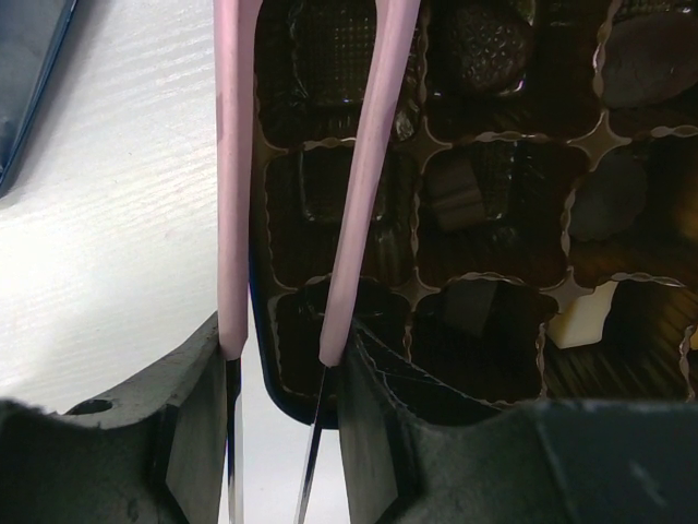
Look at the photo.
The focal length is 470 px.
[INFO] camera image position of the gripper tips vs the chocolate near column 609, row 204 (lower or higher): lower
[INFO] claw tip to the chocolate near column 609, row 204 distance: 110 millimeters
